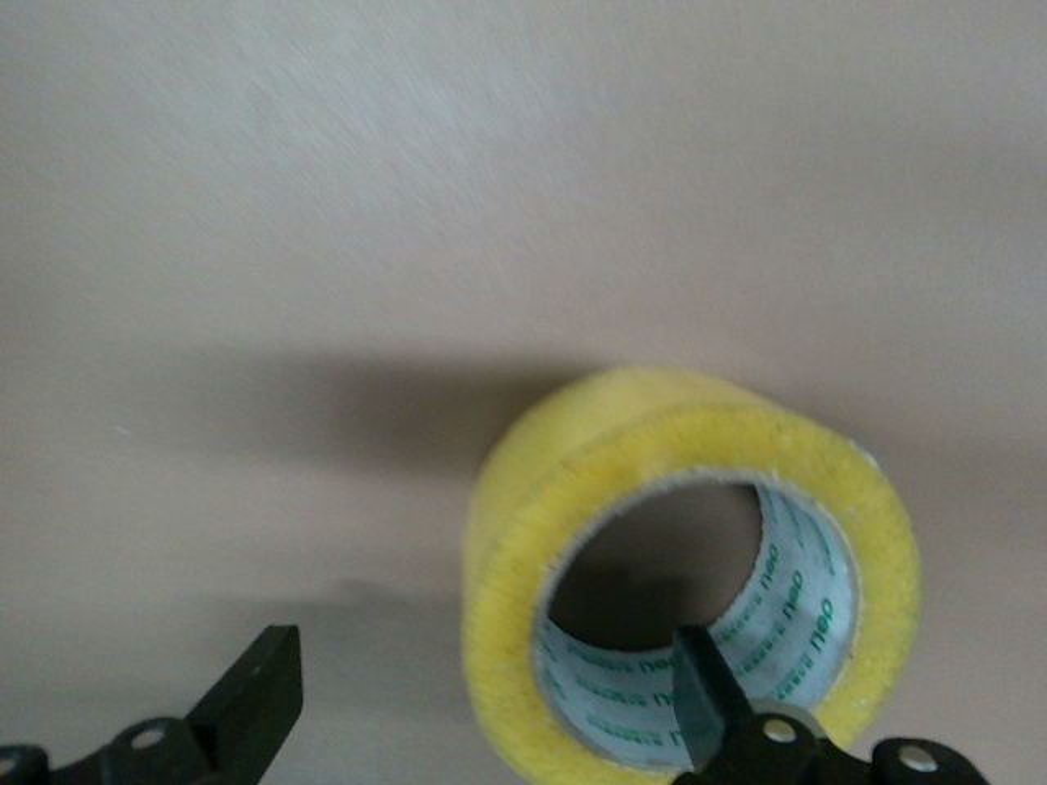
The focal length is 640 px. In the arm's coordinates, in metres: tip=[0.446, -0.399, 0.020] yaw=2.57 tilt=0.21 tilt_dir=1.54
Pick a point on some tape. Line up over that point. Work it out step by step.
Tape: at (815, 630)
Spot straight below the gripper: (488, 639)
Offset right in the picture ≈ 0.082 m
Offset up in the picture ≈ 0.003 m
Picture right, in the arm's axes = (cos(yaw), sin(yaw)) = (cos(2.57), sin(2.57)) = (-0.841, 0.541)
Picture up, in the arm's axes = (-sin(yaw), cos(yaw)) = (-0.541, -0.841)
Move = offset right · picture right + offset up · picture up = 0.082 · (-0.841, 0.541) + 0.003 · (-0.541, -0.841) = (-0.071, 0.042) m
New position = tip + move = (0.446, -0.399) + (-0.071, 0.042) = (0.375, -0.357) m
Distance to move = √((-0.071)² + 0.042²) = 0.082 m
Already lined up (within 0.02 m)? 0.082 ≥ 0.02, so no
